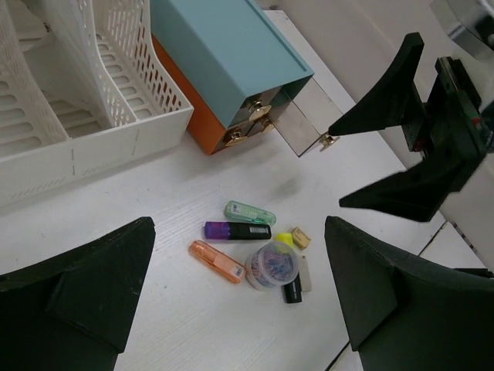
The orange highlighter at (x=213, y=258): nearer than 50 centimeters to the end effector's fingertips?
yep
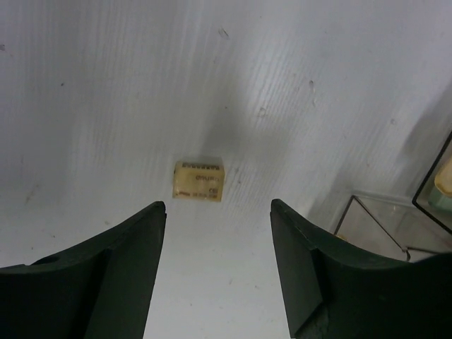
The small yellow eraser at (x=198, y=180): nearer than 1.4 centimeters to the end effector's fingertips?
nope
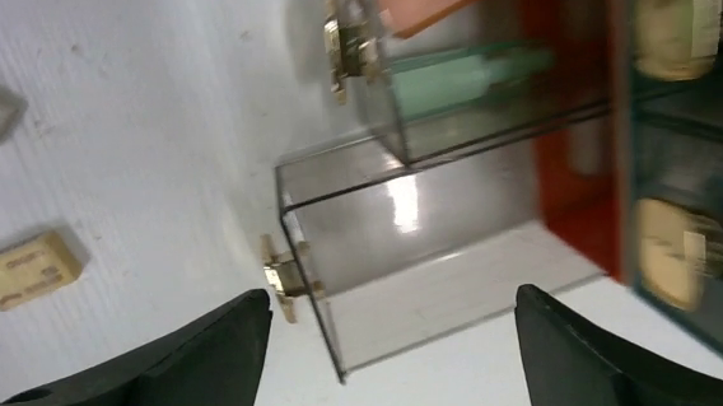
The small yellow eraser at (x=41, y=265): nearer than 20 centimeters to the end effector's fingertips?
yep
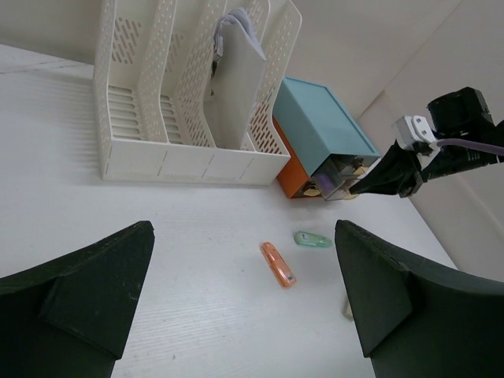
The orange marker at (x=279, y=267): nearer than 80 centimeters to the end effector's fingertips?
yep
